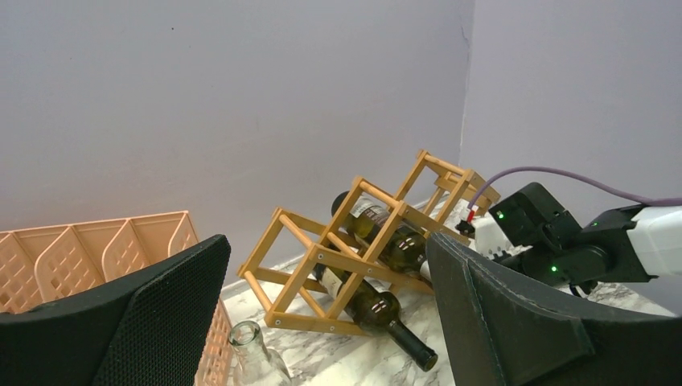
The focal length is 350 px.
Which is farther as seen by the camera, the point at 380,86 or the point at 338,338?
the point at 380,86

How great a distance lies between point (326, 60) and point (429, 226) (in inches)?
13.89

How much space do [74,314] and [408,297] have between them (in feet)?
2.135

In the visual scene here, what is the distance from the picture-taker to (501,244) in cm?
51.4

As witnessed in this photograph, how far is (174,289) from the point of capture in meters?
0.102

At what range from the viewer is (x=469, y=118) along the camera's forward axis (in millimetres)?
897

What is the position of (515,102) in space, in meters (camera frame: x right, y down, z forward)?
(0.380, -0.211, 0.769)

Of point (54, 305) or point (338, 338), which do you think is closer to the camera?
point (54, 305)

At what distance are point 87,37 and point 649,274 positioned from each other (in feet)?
2.300

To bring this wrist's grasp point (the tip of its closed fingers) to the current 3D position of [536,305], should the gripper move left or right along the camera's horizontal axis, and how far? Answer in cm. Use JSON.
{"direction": "right", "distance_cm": 4.8}

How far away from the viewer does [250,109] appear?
607mm

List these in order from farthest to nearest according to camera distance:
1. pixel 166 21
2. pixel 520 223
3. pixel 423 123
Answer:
pixel 423 123 → pixel 166 21 → pixel 520 223

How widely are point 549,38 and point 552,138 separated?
0.197 metres

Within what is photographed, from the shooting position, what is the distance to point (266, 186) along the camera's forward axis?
68.6 cm

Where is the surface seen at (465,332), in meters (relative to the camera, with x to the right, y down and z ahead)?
(0.037, 0.042, 0.107)

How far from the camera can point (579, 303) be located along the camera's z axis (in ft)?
0.245

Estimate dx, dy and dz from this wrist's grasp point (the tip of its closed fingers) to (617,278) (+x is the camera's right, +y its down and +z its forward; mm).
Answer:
(283, 63, 199)

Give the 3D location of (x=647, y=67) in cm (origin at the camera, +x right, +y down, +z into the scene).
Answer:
(48.6, -20.8, 55.4)

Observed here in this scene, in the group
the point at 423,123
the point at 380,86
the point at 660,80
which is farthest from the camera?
the point at 423,123

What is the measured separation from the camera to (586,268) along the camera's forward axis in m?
0.362

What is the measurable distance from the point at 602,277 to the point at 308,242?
33.7 cm

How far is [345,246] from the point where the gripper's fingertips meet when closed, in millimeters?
420

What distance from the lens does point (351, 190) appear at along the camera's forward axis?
60.0cm

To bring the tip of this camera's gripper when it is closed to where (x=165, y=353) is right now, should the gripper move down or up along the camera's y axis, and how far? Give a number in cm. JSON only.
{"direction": "down", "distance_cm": 2.5}

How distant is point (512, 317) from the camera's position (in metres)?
0.077

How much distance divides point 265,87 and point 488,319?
0.587m
